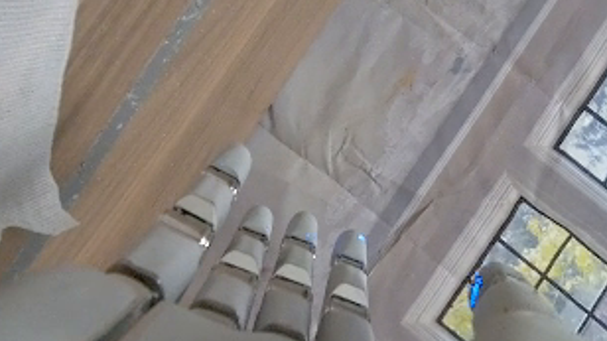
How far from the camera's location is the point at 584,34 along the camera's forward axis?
1.781 ft

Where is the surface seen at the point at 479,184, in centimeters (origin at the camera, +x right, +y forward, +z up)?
(20.7, 51.3, -1.7)

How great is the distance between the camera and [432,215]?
0.507 m

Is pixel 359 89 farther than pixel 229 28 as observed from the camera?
Yes

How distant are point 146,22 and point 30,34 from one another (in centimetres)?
6.9

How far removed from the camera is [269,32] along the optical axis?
1.325ft

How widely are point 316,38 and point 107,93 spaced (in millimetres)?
359

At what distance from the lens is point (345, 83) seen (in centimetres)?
54.6

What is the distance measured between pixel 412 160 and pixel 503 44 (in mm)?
171

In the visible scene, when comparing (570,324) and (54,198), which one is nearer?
(54,198)

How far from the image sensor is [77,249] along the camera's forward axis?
0.959ft

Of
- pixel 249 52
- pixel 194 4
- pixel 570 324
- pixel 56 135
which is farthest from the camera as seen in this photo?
pixel 570 324

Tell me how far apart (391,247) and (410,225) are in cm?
3.3

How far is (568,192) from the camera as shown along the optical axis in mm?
510

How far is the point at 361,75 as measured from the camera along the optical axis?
1.795ft

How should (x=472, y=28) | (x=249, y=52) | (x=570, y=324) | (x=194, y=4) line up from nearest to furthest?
1. (x=194, y=4)
2. (x=249, y=52)
3. (x=570, y=324)
4. (x=472, y=28)

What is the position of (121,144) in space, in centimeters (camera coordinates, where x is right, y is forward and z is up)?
(-11.1, 27.2, 1.3)

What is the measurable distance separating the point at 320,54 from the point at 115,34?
0.362 meters

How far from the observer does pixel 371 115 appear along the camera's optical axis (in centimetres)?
53.6

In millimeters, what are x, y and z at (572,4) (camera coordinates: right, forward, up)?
(324, 550, 180)

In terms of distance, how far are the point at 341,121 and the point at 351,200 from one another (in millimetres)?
89

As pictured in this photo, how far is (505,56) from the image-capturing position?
54.2cm

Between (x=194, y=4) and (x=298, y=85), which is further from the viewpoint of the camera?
(x=298, y=85)
